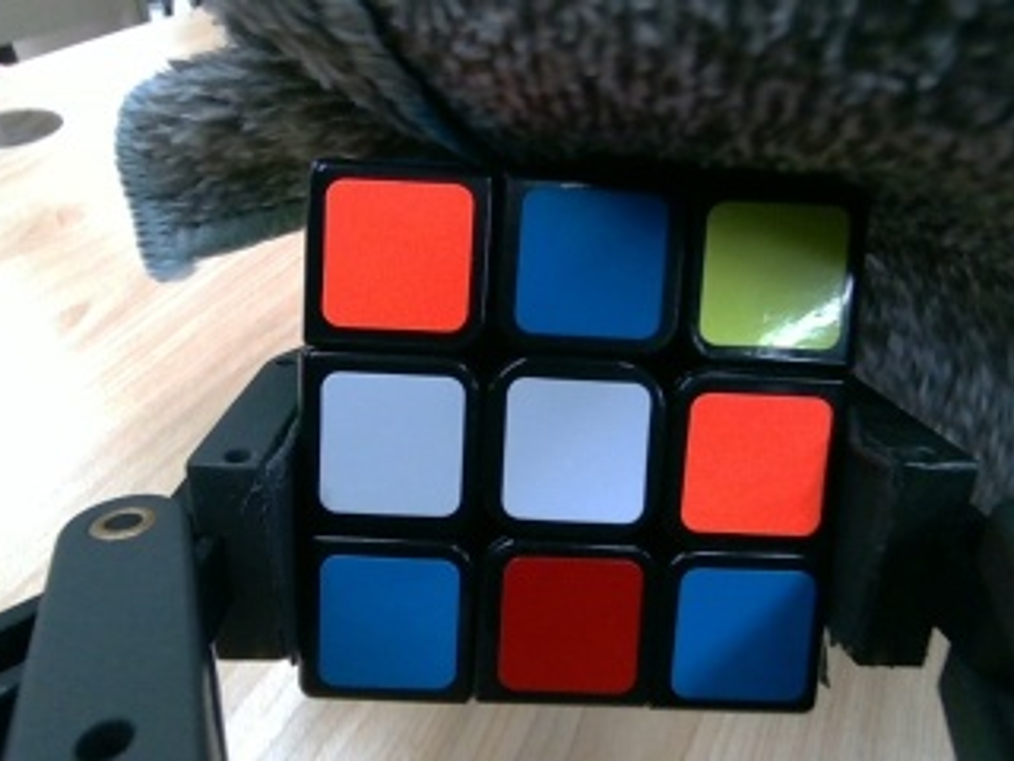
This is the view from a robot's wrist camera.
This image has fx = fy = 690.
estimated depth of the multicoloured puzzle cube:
7.9 cm.
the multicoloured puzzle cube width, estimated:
6.2 cm.
